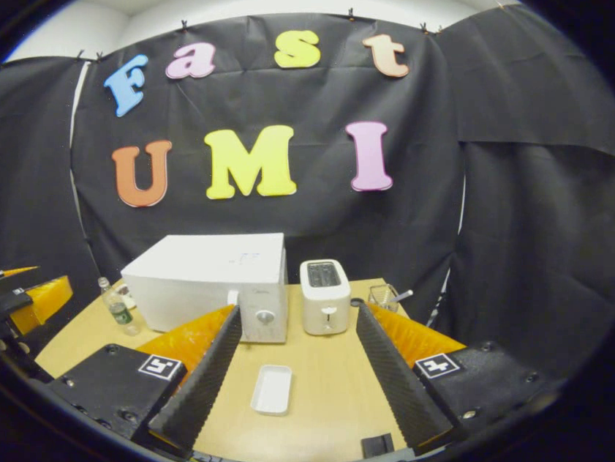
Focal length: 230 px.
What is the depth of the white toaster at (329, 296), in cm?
57.3
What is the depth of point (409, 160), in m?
0.871
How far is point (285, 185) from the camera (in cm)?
92.1
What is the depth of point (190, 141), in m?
0.862
